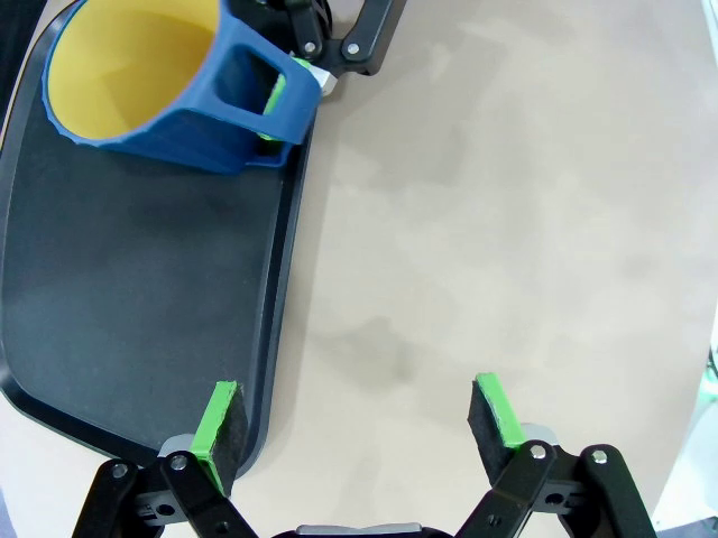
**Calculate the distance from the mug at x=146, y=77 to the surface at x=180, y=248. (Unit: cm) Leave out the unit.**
11

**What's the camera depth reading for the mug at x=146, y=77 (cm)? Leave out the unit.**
15

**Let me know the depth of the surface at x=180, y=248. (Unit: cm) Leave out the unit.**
23

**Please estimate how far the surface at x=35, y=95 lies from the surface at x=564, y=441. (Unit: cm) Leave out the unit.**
47

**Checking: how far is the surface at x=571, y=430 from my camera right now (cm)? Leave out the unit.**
22

